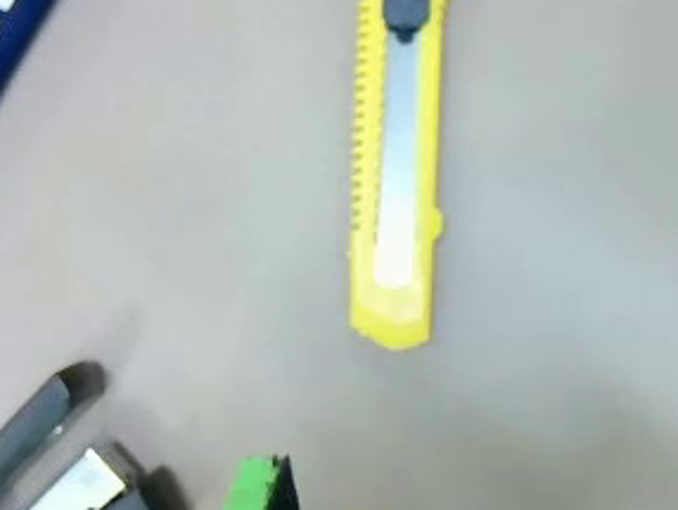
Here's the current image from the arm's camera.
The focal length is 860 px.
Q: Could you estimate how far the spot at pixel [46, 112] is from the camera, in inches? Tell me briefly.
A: The range from the camera to the spot at pixel [46, 112] is 10.2 inches.
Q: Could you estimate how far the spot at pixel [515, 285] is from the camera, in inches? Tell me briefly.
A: The range from the camera to the spot at pixel [515, 285] is 9.7 inches.
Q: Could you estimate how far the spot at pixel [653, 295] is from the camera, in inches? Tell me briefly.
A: The range from the camera to the spot at pixel [653, 295] is 9.5 inches.
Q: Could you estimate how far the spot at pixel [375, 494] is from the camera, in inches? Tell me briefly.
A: The range from the camera to the spot at pixel [375, 494] is 9.5 inches.
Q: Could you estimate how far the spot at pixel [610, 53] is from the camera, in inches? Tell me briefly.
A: The range from the camera to the spot at pixel [610, 53] is 9.9 inches.
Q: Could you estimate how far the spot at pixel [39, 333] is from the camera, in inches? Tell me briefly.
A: The range from the camera to the spot at pixel [39, 333] is 9.9 inches.
